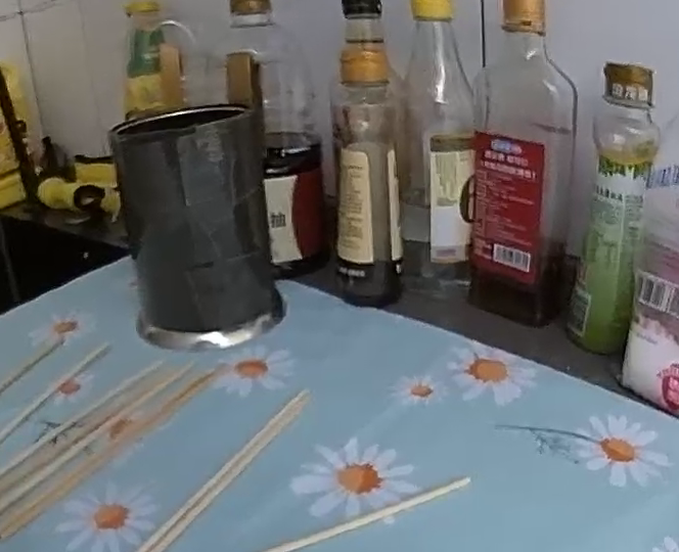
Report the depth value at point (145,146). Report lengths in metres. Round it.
Around 0.40 metres.
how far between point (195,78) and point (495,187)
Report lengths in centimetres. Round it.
29 centimetres
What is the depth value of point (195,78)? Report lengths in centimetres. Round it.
About 56 centimetres from the camera.
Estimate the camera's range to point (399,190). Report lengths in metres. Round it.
It's roughly 0.49 metres from the lens.
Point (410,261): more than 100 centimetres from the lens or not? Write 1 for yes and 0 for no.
0
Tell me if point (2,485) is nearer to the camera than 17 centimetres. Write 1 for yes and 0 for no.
0
